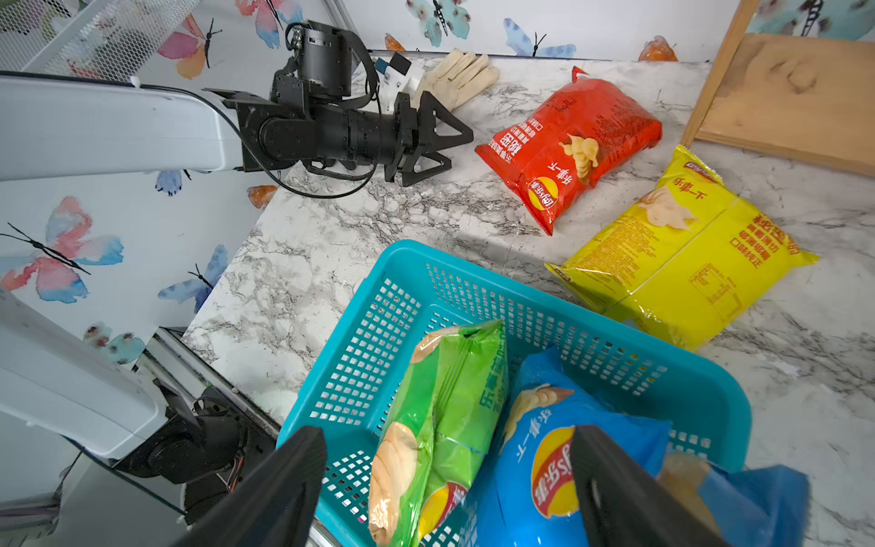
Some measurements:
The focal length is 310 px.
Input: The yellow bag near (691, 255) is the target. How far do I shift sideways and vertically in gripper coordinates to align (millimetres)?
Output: right by 245 millimeters, down by 33 millimeters
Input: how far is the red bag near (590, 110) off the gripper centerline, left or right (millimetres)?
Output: right by 191 millimeters
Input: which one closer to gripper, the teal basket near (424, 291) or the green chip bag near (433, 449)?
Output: the green chip bag
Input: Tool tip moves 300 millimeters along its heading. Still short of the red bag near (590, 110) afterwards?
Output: yes
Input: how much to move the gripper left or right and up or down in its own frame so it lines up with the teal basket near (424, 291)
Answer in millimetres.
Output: left by 24 millimeters, down by 120 millimeters
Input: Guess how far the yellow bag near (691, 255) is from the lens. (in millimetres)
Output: approx. 301 millimeters
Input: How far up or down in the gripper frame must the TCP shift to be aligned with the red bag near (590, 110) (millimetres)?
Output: up by 85 millimeters
